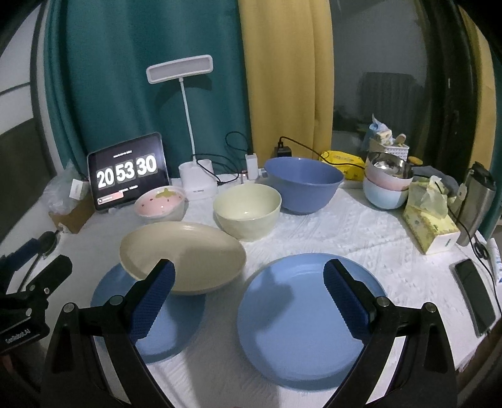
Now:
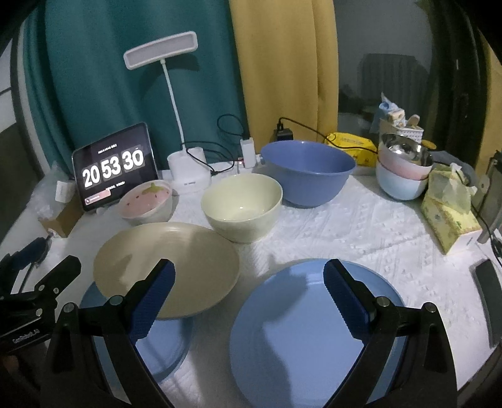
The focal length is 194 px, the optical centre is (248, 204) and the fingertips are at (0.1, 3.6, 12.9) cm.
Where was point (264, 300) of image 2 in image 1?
[266, 284]
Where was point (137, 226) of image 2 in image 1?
[153, 223]
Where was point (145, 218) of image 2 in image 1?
[160, 218]
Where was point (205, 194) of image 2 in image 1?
[214, 199]
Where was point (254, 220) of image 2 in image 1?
[258, 220]
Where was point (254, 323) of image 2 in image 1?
[258, 304]
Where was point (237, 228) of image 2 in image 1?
[243, 226]
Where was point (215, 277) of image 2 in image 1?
[224, 266]
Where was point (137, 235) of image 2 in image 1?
[154, 230]
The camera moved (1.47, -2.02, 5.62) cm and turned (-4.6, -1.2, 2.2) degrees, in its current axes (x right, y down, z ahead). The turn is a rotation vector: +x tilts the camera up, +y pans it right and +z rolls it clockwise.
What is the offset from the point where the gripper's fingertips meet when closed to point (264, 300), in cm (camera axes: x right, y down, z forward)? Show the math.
Match in image 1: (266, 284)
Lens distortion: too large to triangulate
Depth ≈ 19.1 cm
Right of the camera ≈ 1.7 cm
Down from the camera ≈ 10.4 cm
Offset = (right, down, depth) - fingertips = (1.7, 10.4, 19.1) - (0.1, 3.6, 12.9) = (1.6, 6.8, 6.2) cm
Between the fingers? no
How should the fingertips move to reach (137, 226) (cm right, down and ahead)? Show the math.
Match in image 1: (153, 223)
Lens distortion: too large to triangulate
Depth ≈ 27.1 cm
Right of the camera ≈ -17.7 cm
Down from the camera ≈ 3.4 cm
Offset = (right, down, depth) - fingertips = (-17.7, 3.4, 27.1) - (0.1, 3.6, 12.9) = (-17.8, -0.2, 14.2) cm
Between the fingers? no
